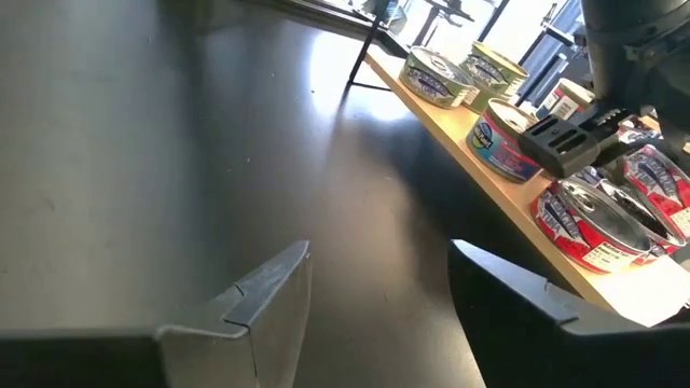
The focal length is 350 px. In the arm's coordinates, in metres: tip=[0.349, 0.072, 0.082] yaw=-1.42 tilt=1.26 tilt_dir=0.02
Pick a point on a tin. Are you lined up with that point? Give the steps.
Tin: pixel (590, 227)
Spot straight below the gripper: (296, 375)
Offset right in the image ~ 0.191 m
Offset up in the image ~ 0.110 m
Image right, in the arm's axes = (cos(yaw), sin(yaw)) = (cos(-1.42), sin(-1.42)) = (0.150, -0.989)
Image up, in the arm's axes = (-sin(yaw), cos(yaw)) = (0.989, 0.150)
Move = offset right * image right + offset up * image up = 0.191 * (0.150, -0.989) + 0.110 * (0.989, 0.150) = (0.137, -0.172) m
Target = tip + move = (0.349, 0.072) + (0.137, -0.172) = (0.486, -0.100) m
Distance to move = sqrt(0.137**2 + (-0.172)**2) = 0.220 m
Lined up (within 0.02 m)? 0.220 >= 0.02, so no
